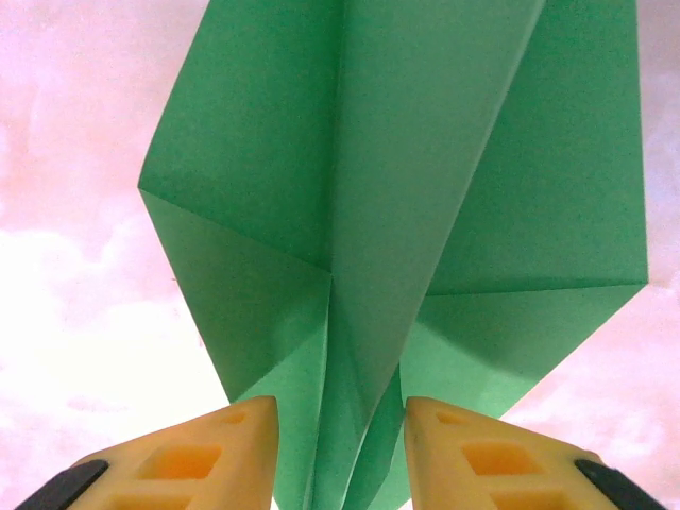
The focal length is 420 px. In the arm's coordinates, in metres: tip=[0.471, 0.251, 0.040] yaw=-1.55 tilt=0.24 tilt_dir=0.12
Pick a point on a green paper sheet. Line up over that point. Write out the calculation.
Green paper sheet: at (336, 291)
Spot straight below the gripper: (343, 417)
Gap right in the image ~ -0.001 m
Gap up in the image ~ 0.029 m
Image right, in the arm's axes = (cos(yaw), sin(yaw)) = (cos(-1.55), sin(-1.55)) = (0.021, -1.000)
Image up, in the arm's axes = (-sin(yaw), cos(yaw)) = (1.000, 0.021)
Move = gap right * image right + gap up * image up = -0.001 * (0.021, -1.000) + 0.029 * (1.000, 0.021) = (0.029, 0.002) m
Goal = tip + move = (0.471, 0.251) + (0.029, 0.002) = (0.500, 0.253) m
Length of the move = sqrt(0.029**2 + 0.002**2) = 0.029 m
Lined up to begin with (within 0.02 m)? 0.029 >= 0.02, so no
